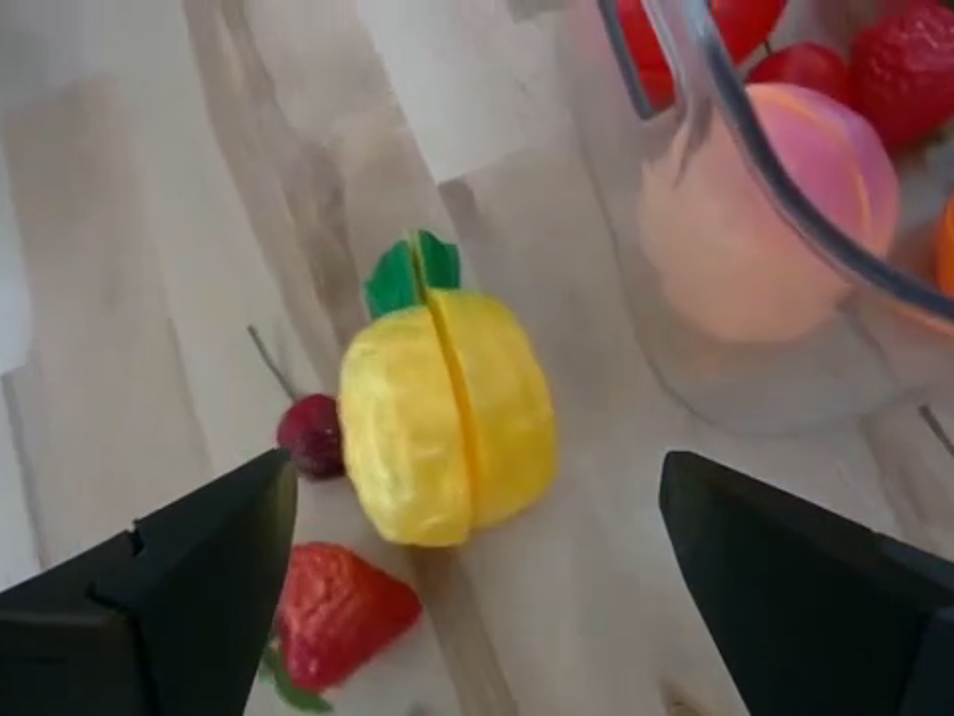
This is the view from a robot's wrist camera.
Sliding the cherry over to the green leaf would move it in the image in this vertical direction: up.
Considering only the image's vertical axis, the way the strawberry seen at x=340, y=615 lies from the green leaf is down.
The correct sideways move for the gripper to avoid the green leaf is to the right.
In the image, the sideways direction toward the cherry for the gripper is left.
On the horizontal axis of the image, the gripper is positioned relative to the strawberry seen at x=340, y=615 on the right.
